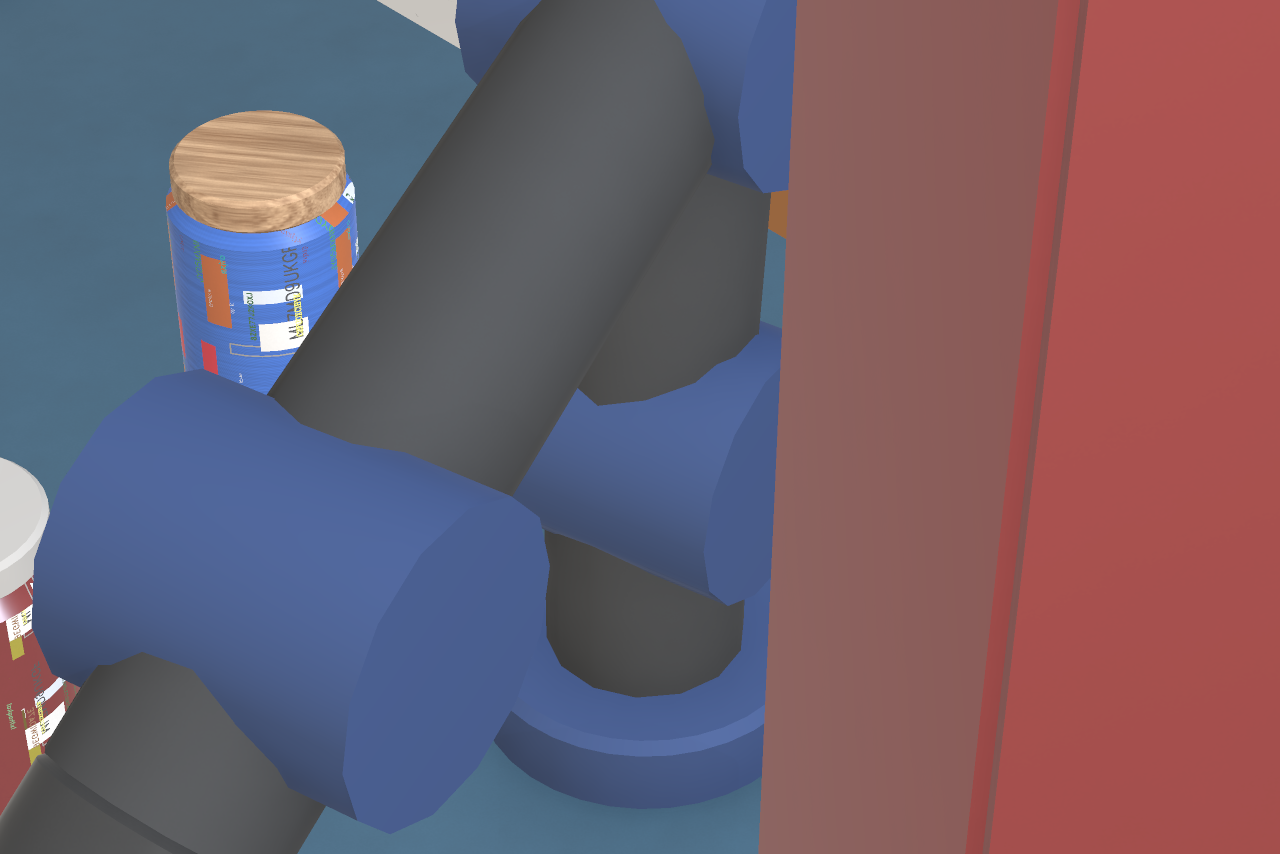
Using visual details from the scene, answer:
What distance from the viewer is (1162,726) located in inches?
22.06

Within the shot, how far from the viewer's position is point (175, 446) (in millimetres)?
785

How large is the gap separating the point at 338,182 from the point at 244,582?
0.408 meters

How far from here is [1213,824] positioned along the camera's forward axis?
57.9 cm

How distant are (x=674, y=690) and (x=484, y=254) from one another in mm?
285

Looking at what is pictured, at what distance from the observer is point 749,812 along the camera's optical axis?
107.8 cm

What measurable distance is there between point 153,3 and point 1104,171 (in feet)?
3.657

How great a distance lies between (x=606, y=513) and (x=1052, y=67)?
54.6cm

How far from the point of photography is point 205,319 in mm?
1163

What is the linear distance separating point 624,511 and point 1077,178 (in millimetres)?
531

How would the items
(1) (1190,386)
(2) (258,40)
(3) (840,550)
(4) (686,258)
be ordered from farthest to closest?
(2) (258,40)
(4) (686,258)
(3) (840,550)
(1) (1190,386)

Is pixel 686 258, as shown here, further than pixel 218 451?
Yes

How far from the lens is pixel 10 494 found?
99.0 centimetres

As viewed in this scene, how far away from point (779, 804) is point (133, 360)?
0.475 m

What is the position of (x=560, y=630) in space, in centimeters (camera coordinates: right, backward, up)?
(-2.9, -107.7, -7.5)

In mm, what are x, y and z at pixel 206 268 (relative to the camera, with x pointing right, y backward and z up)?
(-169, -1145, 62)

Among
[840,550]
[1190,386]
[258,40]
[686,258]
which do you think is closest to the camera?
[1190,386]

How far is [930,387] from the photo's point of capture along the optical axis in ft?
1.975

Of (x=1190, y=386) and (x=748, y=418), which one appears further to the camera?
(x=748, y=418)

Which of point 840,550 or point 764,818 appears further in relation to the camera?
point 764,818

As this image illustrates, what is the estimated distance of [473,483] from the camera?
0.788m

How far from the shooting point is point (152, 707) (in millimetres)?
772

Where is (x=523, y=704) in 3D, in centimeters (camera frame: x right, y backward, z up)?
(-4.3, -107.3, -10.2)
